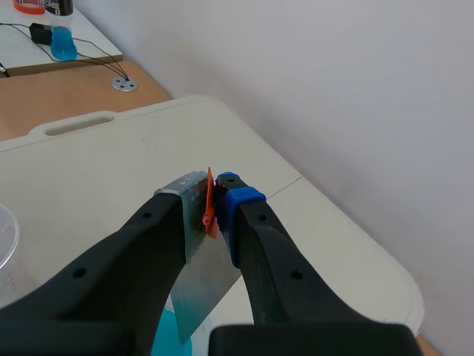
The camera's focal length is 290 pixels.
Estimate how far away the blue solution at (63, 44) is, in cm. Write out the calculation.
Actual span ~ 8.9 cm
Edge pixels: (63, 27), (63, 60)
Span in the image = 60 - 27 = 33 px
Distance from the camera = focal length * actual span / span in the image = 290 * 8.9 / 33 = 78.2 cm
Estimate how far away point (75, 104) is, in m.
0.772
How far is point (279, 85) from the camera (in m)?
0.654
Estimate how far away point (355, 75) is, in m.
0.537
